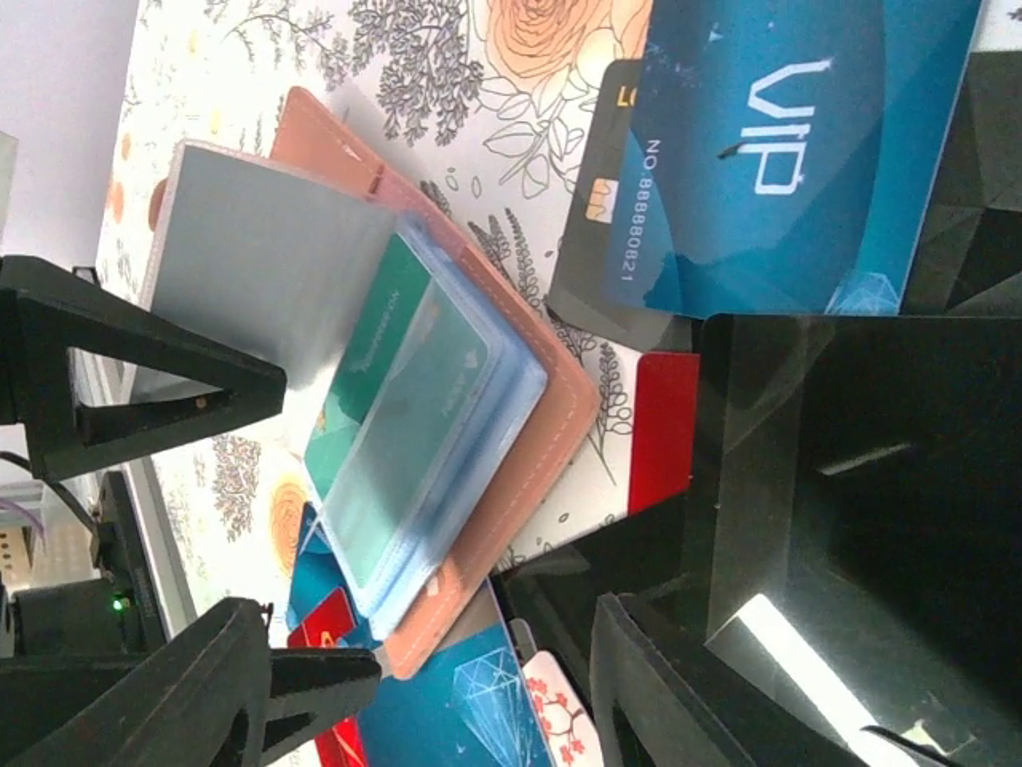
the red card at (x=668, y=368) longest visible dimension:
28 millimeters
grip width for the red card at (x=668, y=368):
12 millimeters
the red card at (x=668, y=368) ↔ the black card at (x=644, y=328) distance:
10 millimeters
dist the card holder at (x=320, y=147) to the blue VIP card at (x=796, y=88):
148 millimeters
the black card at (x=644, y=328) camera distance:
132 millimeters
